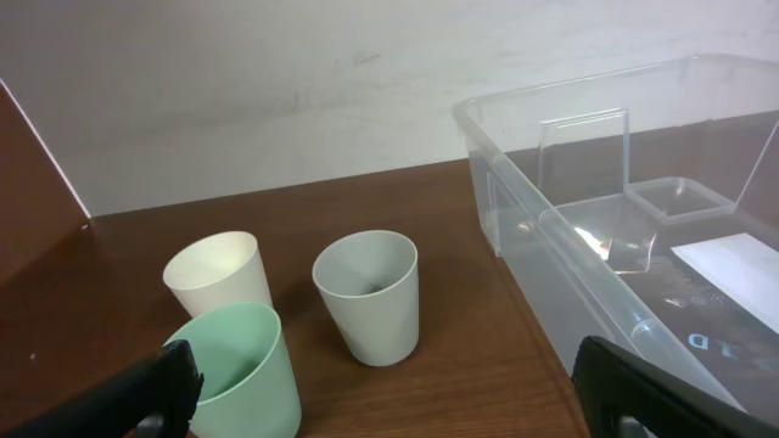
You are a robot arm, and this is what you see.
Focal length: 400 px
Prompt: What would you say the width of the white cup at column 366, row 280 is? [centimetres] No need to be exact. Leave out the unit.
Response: 7

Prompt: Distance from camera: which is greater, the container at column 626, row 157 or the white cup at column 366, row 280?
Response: container

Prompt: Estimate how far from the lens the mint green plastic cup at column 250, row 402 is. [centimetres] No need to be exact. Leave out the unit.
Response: 21

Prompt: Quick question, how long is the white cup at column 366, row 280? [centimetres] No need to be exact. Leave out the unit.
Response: 10

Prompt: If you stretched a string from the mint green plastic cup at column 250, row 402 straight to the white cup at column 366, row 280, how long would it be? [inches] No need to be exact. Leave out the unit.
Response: 5

